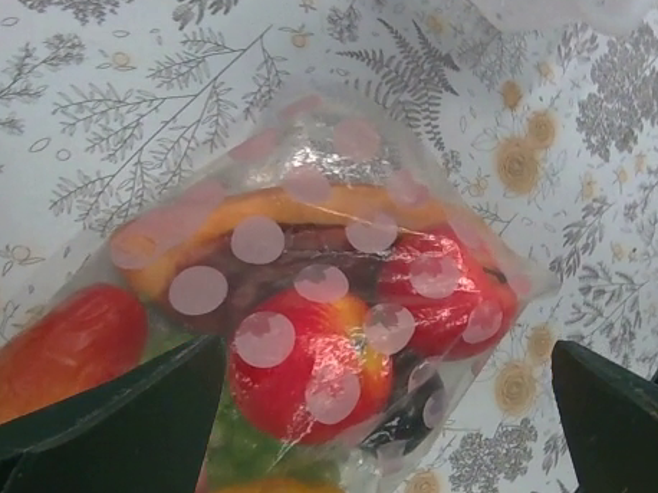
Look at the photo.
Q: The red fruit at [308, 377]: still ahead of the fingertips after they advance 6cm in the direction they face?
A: No.
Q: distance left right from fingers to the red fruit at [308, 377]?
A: Left 3.6cm.
